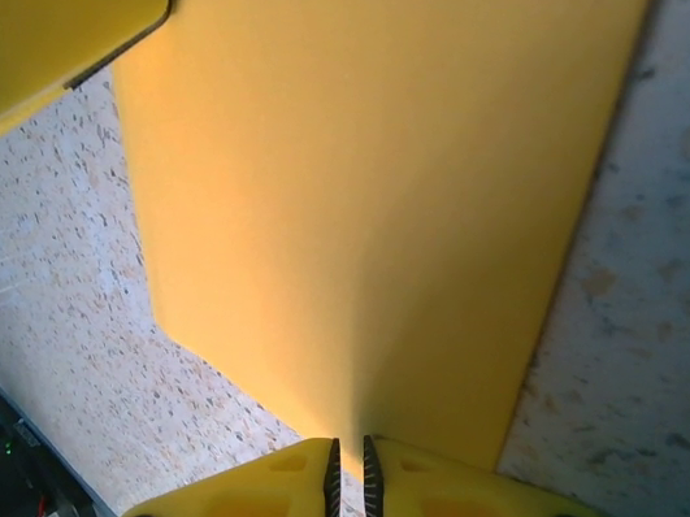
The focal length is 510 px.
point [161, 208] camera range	113 millimetres.
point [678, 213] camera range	47 millimetres.
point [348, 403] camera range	93 millimetres.
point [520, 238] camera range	58 millimetres.
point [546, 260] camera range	57 millimetres.
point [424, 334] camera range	74 millimetres.
